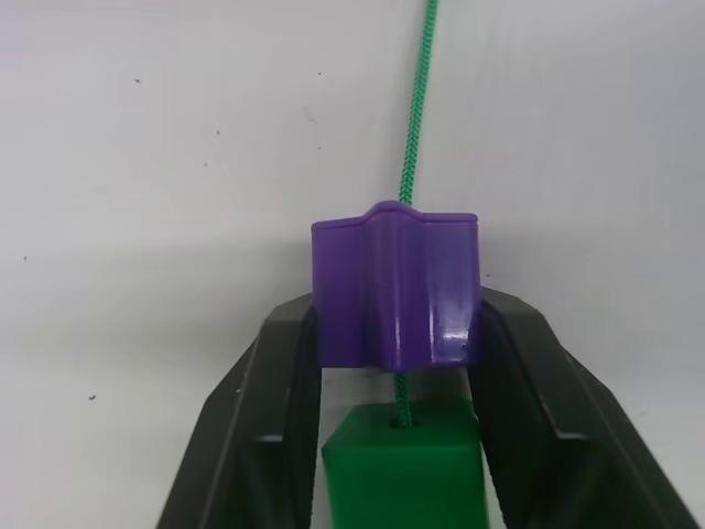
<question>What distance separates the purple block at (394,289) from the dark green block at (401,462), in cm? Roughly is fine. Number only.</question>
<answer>3</answer>
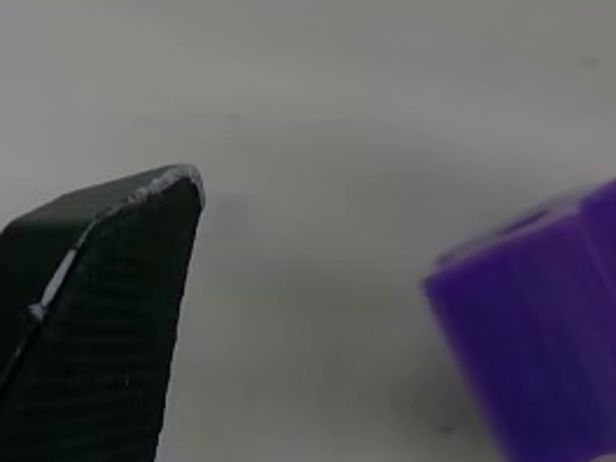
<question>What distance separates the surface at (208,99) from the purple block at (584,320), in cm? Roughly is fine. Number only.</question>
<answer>6</answer>
